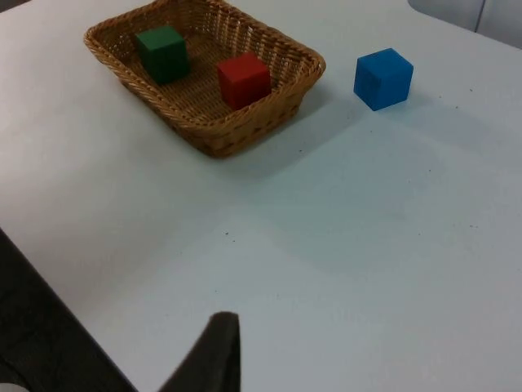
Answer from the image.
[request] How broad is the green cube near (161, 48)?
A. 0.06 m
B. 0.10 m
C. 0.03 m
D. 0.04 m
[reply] A
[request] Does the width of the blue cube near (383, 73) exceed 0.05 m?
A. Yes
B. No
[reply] A
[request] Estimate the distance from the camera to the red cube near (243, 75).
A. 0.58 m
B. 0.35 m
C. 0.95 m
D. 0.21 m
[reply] A
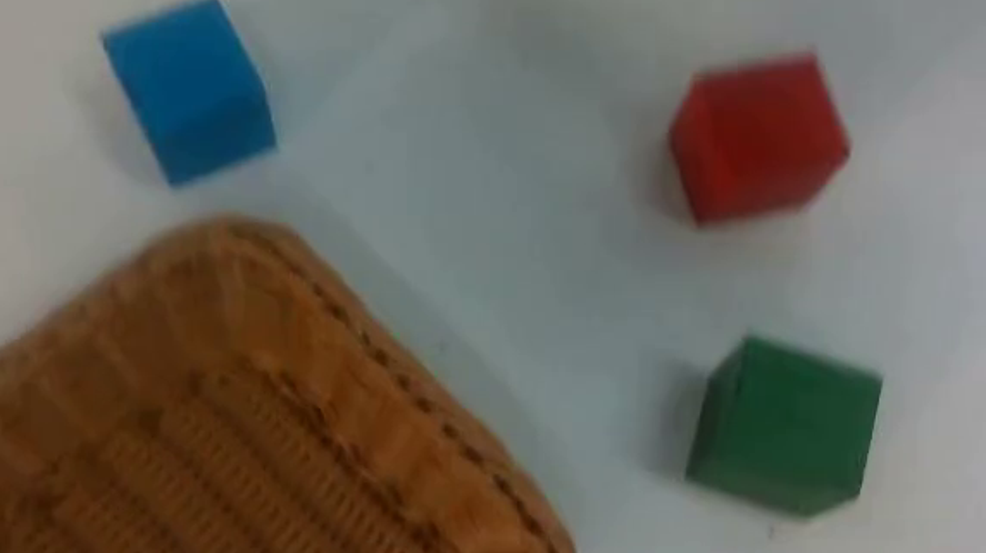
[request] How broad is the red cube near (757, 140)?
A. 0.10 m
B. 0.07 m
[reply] B
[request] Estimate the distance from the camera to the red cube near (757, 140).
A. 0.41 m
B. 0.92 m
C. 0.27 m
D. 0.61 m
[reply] A
